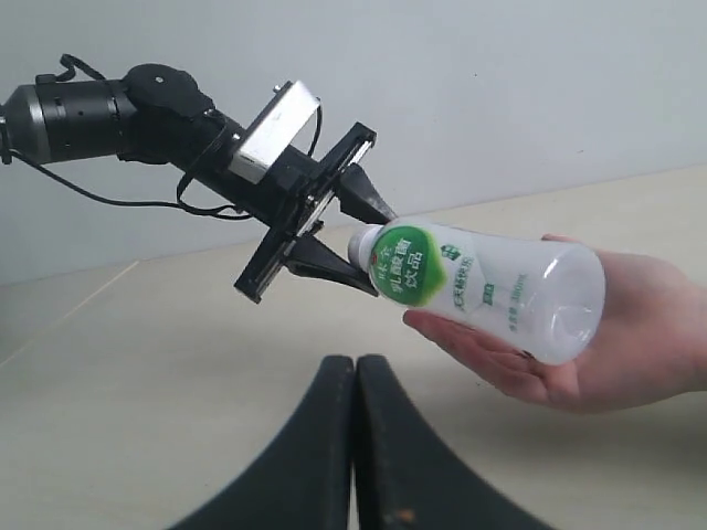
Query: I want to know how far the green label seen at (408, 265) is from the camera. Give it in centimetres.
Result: 29.6
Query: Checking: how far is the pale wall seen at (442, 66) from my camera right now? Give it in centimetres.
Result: 66.1
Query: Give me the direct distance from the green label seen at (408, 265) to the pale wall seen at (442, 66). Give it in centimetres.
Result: 43.6
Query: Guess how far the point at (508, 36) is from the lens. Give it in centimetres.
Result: 61.6
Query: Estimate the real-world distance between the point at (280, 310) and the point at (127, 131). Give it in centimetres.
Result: 33.8
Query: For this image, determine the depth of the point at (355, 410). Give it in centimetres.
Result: 9.8
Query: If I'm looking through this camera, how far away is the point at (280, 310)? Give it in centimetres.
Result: 67.2
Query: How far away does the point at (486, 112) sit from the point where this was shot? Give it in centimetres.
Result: 67.1
